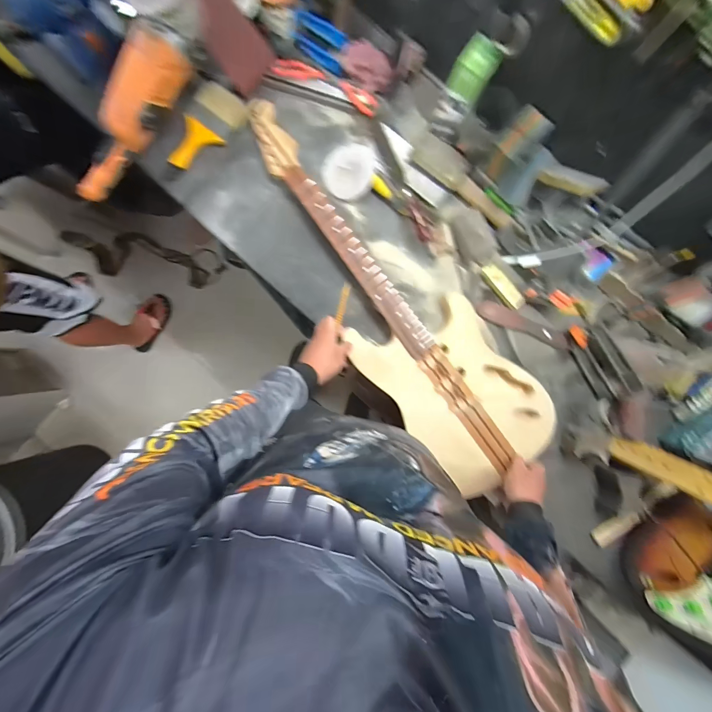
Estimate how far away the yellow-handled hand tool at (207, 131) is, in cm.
69.0
